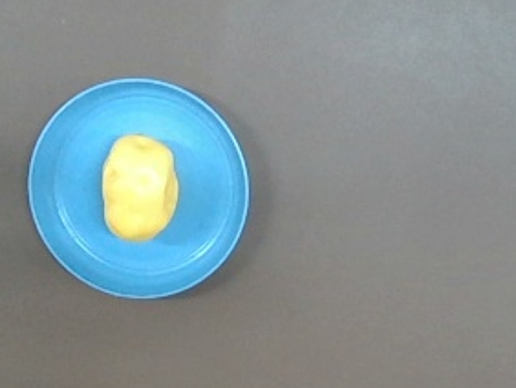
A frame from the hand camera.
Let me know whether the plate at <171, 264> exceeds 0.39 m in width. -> No
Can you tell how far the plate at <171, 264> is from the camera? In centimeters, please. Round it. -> Maybe 66 cm.
